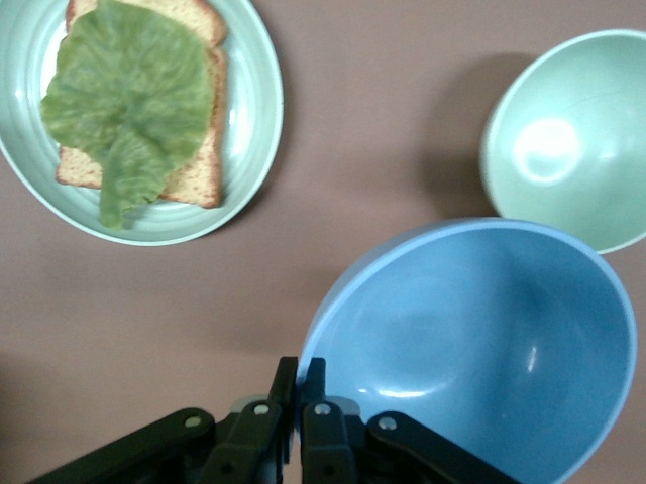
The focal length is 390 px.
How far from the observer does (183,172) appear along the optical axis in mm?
273

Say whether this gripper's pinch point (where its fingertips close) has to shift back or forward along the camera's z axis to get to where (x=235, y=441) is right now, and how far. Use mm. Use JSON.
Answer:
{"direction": "back", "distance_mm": 68}

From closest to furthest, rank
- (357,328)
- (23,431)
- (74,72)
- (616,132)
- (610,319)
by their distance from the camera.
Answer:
(610,319)
(357,328)
(74,72)
(616,132)
(23,431)

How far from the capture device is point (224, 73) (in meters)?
0.26

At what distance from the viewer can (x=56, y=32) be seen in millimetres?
267

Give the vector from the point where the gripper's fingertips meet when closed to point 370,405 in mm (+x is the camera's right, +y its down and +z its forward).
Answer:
(32, 16, 28)

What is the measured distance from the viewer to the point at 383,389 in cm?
19.6

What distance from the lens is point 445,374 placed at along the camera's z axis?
196 millimetres

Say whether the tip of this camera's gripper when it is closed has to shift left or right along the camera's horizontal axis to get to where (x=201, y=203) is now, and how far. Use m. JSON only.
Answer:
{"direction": "left", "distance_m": 0.078}

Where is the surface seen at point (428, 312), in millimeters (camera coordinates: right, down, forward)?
(49, 32, 188)

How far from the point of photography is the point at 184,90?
0.823 feet

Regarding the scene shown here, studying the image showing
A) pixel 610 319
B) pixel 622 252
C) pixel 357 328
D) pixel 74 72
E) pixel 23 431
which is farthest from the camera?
pixel 23 431

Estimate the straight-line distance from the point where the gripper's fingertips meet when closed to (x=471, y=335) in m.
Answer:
0.09

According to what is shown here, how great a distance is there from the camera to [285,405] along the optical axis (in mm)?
127

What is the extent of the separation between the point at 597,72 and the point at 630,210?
9.5 cm

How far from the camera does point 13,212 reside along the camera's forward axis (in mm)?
306

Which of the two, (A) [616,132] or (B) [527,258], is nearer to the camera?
(B) [527,258]

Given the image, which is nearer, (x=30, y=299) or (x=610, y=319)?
(x=610, y=319)

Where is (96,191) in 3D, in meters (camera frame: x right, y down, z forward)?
(-0.174, -0.042, 0.295)

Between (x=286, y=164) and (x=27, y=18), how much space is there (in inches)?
7.72

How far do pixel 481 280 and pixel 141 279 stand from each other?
264 millimetres

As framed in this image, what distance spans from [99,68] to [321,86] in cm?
14.7

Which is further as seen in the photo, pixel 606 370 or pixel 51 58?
pixel 51 58

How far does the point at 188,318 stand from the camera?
1.075ft

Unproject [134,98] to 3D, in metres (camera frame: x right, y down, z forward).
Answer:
(-0.126, -0.097, 0.255)

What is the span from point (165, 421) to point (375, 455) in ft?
0.20

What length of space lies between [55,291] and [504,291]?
340 millimetres
